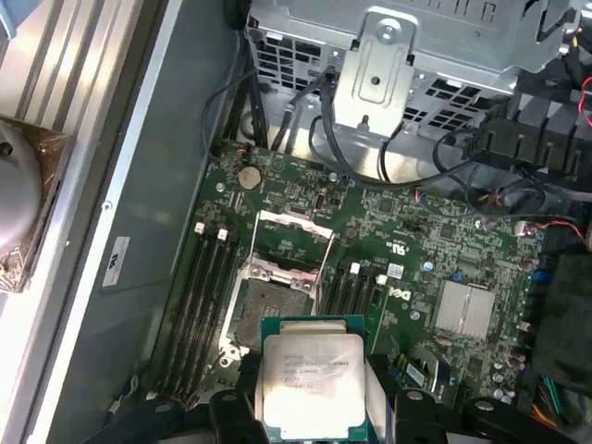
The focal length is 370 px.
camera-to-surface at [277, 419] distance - 15.2 centimetres
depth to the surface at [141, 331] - 28.9 centimetres
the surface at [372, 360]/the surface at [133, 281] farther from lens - the surface at [133, 281]
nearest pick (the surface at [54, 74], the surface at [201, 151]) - the surface at [201, 151]
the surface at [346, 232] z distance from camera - 32.5 centimetres
